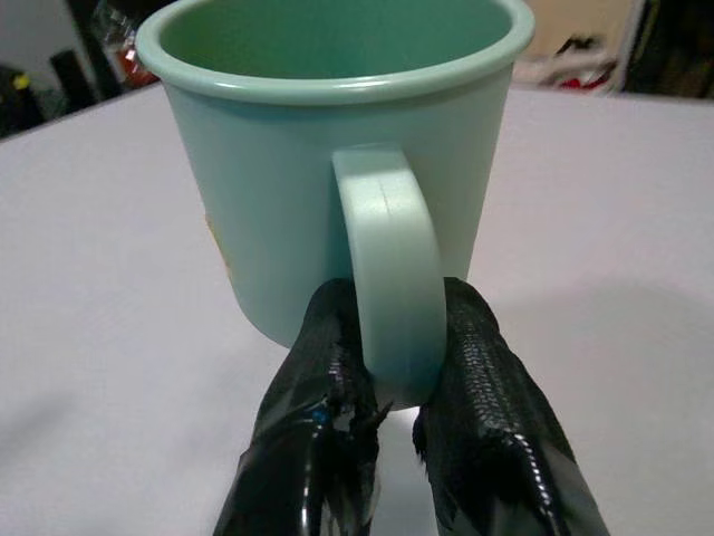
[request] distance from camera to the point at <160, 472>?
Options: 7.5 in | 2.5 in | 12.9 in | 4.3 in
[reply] 7.5 in
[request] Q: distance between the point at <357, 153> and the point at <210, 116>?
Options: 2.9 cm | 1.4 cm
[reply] 2.9 cm
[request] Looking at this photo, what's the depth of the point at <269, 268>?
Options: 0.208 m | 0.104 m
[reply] 0.104 m
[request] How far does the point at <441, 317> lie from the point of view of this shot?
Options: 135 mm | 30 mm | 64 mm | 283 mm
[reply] 64 mm
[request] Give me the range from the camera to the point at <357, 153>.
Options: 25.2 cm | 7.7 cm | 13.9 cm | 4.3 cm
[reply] 7.7 cm
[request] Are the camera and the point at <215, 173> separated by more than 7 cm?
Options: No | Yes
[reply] Yes
